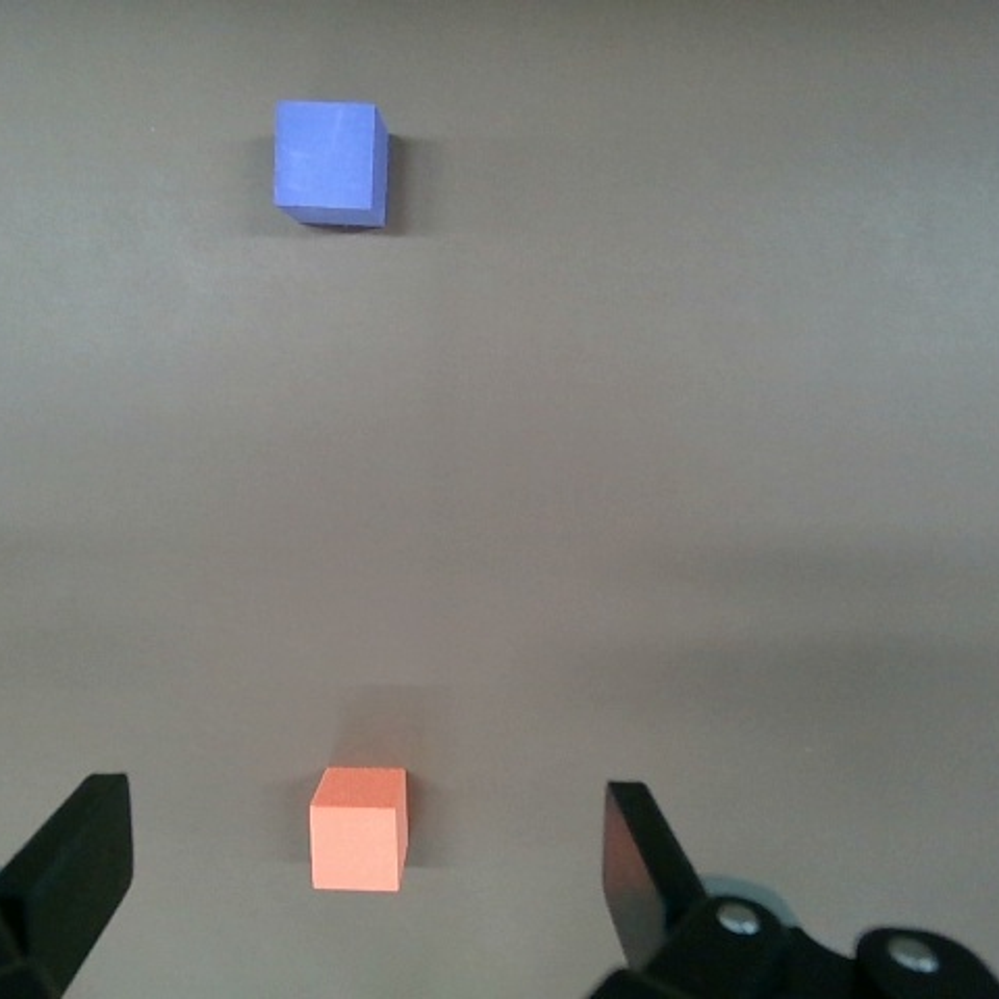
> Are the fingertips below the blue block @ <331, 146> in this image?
Yes
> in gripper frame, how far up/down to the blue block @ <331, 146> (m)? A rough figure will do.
Up: 0.23 m
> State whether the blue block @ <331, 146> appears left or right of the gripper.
Left
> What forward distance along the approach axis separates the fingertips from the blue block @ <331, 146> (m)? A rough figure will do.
0.34 m
